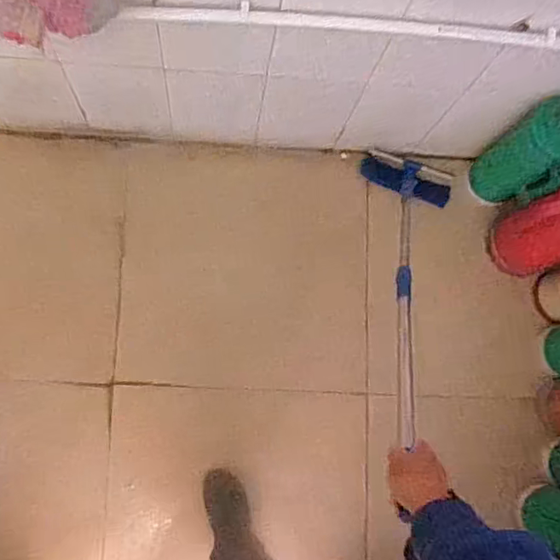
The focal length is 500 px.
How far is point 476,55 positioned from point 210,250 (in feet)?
2.463

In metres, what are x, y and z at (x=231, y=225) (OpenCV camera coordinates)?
(-0.133, -0.141, 1.330)

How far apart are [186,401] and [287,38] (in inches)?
35.09

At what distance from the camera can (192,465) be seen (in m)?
1.249

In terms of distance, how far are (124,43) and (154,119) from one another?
0.601ft

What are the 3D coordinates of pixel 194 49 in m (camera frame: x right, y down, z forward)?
(-0.191, -0.501, 1.126)

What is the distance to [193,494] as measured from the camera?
1236mm

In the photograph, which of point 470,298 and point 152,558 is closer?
point 152,558

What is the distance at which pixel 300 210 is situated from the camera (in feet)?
4.384

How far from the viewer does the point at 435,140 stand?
1279mm

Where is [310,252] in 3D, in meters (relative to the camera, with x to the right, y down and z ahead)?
(0.076, -0.069, 1.341)

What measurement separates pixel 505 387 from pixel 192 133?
0.992 m

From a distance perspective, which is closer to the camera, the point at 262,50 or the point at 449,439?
the point at 262,50

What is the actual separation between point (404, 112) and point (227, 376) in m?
0.784

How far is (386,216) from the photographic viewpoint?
1.282m

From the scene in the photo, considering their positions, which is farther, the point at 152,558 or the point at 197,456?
the point at 197,456

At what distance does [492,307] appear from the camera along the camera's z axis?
50.48 inches

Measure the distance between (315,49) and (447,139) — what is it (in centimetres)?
37.9

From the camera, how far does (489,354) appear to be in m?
1.298

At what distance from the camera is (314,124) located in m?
1.260

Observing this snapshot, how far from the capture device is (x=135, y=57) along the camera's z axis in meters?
1.112
